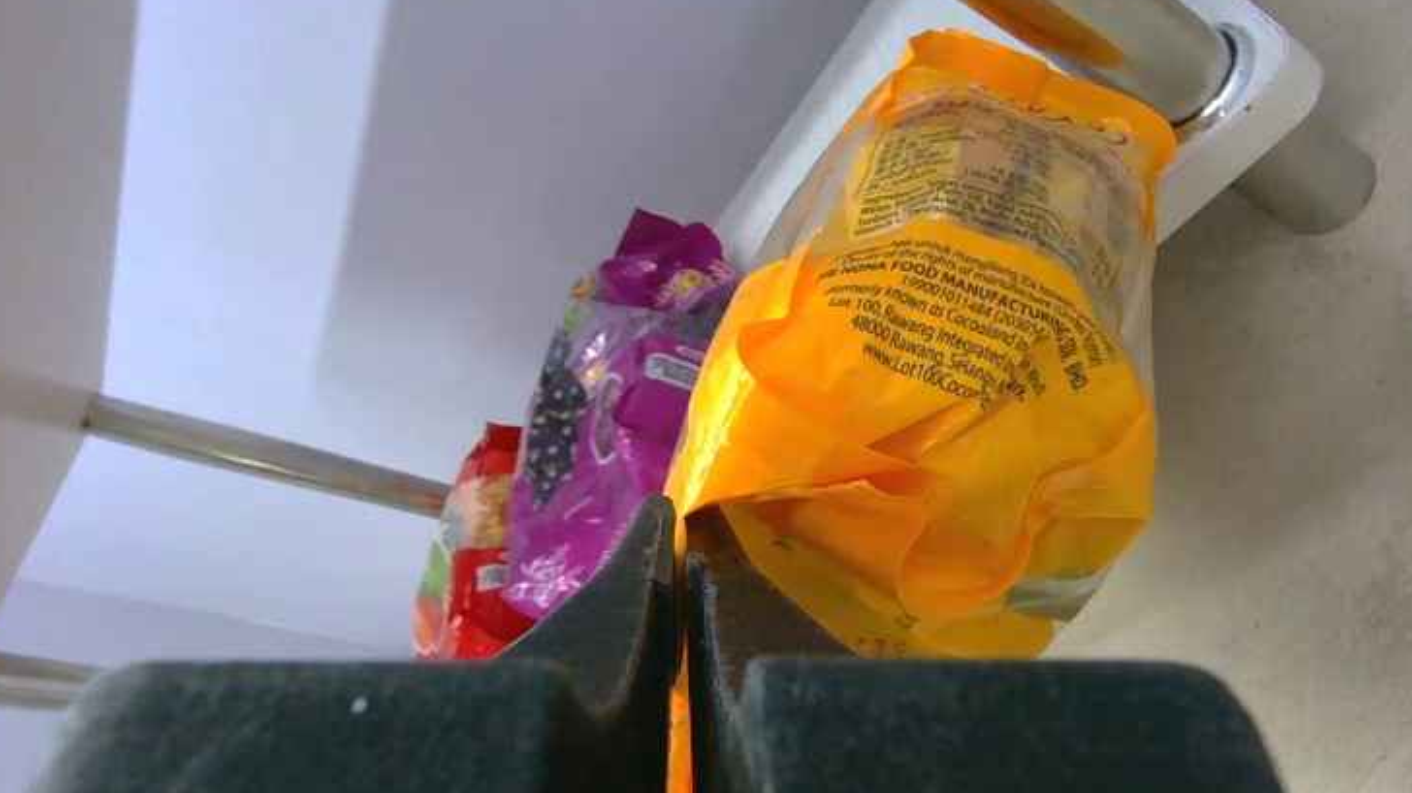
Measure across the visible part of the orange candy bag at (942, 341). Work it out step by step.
Real size ≈ 6.3 cm
Edge pixels: (796, 244), (1153, 481)
Apparent size = √((1153 - 796)² + (481 - 244)²) = 429 px
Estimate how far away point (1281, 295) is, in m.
0.236
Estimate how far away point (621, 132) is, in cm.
48.4
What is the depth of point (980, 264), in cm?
11.9
